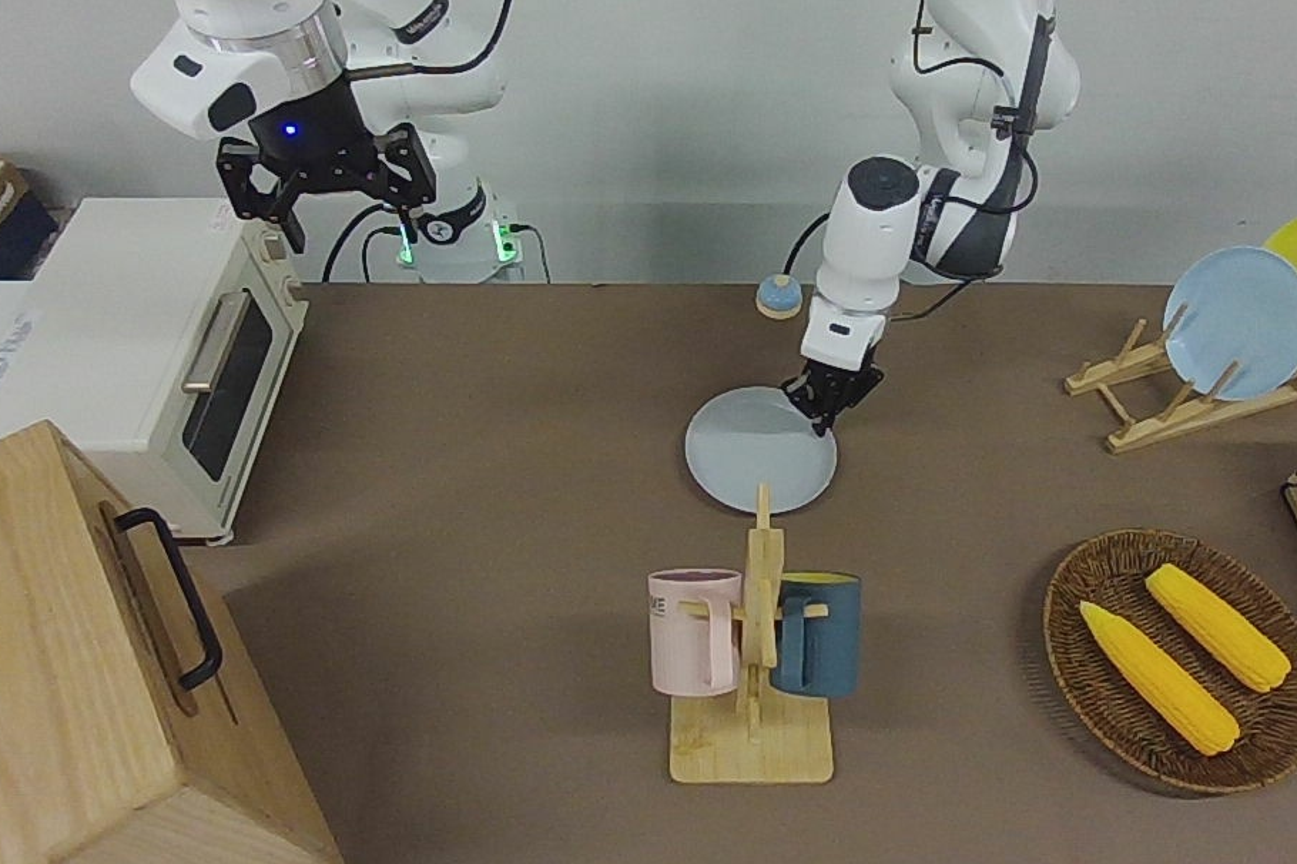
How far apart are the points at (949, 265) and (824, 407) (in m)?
0.221
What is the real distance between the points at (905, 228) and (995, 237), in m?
0.109
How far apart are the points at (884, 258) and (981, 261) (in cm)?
11.8
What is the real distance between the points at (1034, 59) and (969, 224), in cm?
16.3
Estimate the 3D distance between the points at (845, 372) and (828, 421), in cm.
11.4
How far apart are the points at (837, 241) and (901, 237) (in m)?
0.062
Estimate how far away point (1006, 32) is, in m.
0.836
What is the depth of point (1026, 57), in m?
0.843
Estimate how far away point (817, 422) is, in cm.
107.3
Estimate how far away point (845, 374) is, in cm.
97.5
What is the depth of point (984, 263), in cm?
89.7
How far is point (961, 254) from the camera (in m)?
0.892
